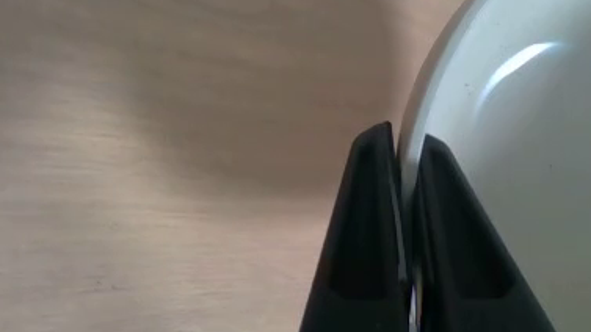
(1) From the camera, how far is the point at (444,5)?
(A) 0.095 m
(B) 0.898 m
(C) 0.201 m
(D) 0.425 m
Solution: (C)
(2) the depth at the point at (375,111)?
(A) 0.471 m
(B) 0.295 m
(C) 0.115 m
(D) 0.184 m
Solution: (D)
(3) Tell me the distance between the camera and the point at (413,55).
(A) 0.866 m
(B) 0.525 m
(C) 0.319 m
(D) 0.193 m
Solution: (D)
